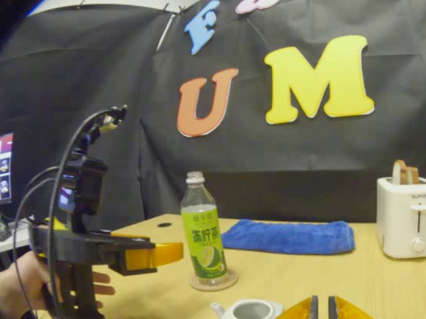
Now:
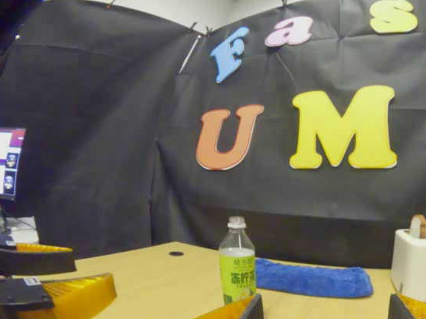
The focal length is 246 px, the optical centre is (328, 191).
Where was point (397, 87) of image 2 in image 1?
[370, 36]
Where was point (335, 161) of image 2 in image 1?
[310, 112]
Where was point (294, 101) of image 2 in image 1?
[266, 59]
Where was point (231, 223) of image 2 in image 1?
[189, 178]
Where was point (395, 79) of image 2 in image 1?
[367, 29]
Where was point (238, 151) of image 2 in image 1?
[216, 114]
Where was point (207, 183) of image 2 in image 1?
[189, 151]
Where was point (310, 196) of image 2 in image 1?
[288, 150]
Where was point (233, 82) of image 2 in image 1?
[207, 51]
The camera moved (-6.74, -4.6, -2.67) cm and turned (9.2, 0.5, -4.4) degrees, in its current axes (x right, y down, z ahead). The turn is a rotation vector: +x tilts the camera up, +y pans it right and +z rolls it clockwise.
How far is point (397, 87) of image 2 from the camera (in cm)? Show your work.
Match in image 1: (370, 36)
Lens distortion: too large to triangulate
Estimated depth ~ 75.4 cm
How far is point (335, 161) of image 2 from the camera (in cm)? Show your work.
Match in image 1: (310, 112)
Lens distortion: too large to triangulate
Estimated depth ~ 80.1 cm
